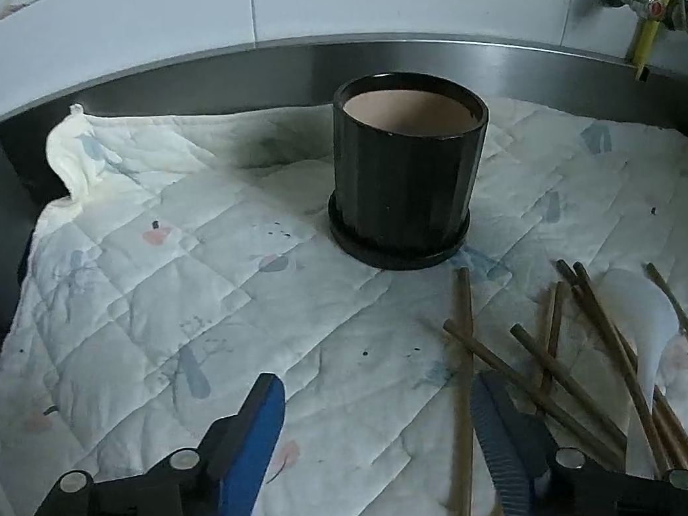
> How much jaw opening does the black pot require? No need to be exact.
My estimate is 4 in.
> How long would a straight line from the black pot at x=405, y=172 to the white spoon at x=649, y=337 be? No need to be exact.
Somewhere around 8 in.
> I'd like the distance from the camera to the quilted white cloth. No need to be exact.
About 11 in.
